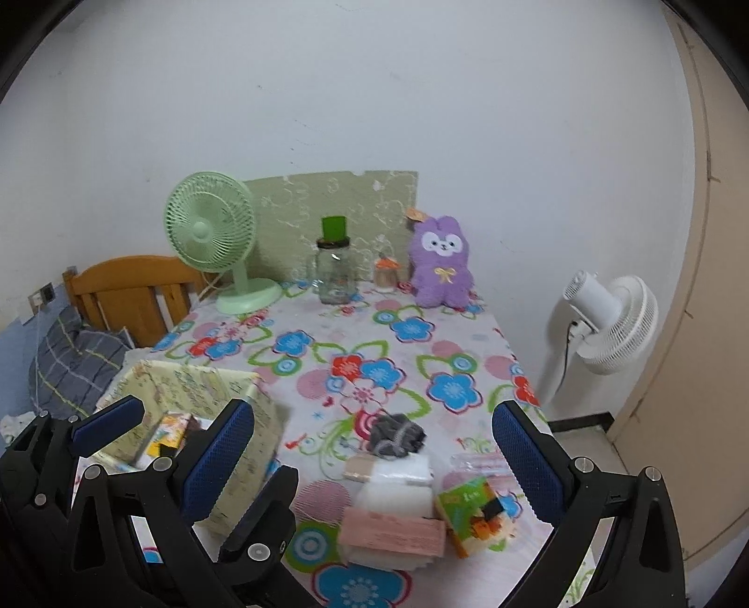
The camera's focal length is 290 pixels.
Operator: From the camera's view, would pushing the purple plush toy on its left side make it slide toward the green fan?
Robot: no
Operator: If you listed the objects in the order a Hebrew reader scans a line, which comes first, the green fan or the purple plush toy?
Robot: the purple plush toy
